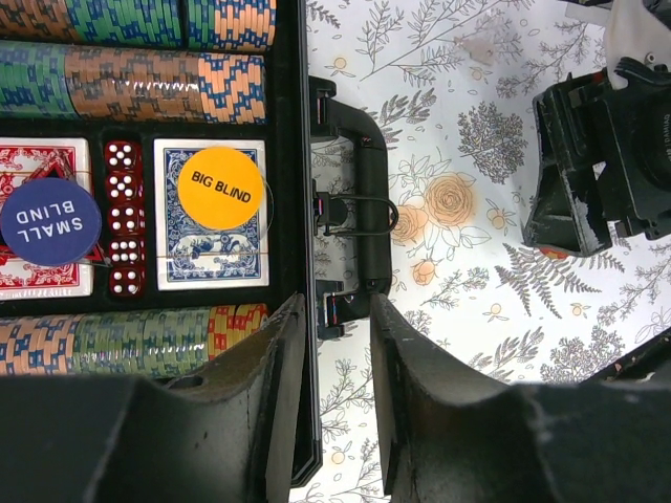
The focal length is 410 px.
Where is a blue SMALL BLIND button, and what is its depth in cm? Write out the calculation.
Pixel: (49, 220)
Edges: (50, 177), (50, 266)
Size in pixels = 266 − 177 = 89 px
True size ≈ 4.8 cm
Distance = focal length × true size / size in pixels = 410 × 4.8 / 89 = 22.1 cm
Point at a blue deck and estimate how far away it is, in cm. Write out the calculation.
Pixel: (211, 257)
Edges: (209, 139), (213, 287)
Size in pixels = √((213 − 209)² + (287 − 139)²) = 148 px
True size ≈ 8.9 cm
Distance = focal length × true size / size in pixels = 410 × 8.9 / 148 = 24.7 cm
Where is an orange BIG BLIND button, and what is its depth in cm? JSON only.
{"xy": [220, 188], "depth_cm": 23.5}
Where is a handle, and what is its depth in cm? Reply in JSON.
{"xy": [356, 199], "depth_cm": 27.2}
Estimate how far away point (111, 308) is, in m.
0.235
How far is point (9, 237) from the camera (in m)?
0.212
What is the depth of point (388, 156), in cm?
29.8
